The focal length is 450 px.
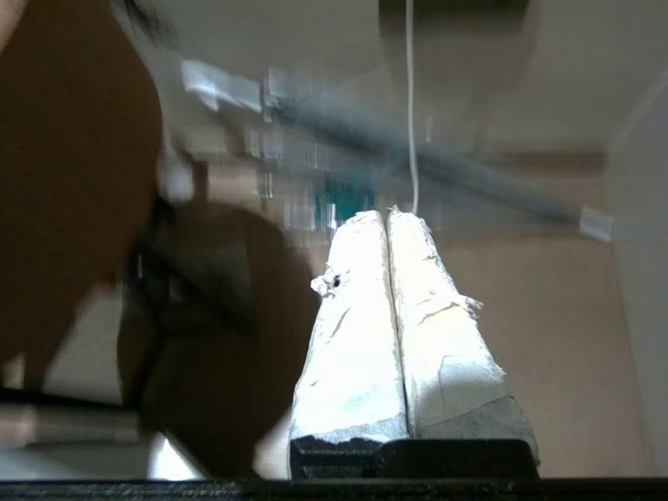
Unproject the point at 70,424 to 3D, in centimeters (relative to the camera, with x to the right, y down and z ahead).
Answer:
(-30.4, 20.0, 51.6)

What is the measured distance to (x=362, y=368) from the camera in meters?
0.075

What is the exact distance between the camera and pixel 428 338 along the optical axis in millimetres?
80

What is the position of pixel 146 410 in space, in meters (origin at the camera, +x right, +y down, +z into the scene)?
(-0.310, 0.265, 0.740)

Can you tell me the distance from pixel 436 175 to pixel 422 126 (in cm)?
10.0

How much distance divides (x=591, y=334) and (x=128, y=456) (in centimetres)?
68.2

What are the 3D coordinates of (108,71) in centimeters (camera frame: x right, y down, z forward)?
(-14.5, -11.5, 29.0)

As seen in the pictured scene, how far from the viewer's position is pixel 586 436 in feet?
2.182

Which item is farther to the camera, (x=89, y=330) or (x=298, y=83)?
(x=89, y=330)

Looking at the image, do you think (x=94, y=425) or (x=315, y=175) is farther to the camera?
(x=315, y=175)

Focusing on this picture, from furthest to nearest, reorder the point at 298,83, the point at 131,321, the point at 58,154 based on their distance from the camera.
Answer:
1. the point at 131,321
2. the point at 298,83
3. the point at 58,154

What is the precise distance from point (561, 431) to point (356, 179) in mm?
504

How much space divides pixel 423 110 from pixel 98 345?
66.5cm

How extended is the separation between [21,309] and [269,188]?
1.958 ft

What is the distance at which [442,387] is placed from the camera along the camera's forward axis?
7.2cm

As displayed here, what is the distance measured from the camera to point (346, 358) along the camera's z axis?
77 mm

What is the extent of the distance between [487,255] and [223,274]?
466 mm

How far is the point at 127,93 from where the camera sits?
31.4 centimetres

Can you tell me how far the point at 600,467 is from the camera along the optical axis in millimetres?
649

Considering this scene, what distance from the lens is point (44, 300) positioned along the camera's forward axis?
0.283m

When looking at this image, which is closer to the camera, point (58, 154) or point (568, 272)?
point (58, 154)

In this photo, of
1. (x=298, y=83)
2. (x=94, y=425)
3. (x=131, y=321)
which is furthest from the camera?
(x=131, y=321)

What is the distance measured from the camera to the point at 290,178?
77.0cm
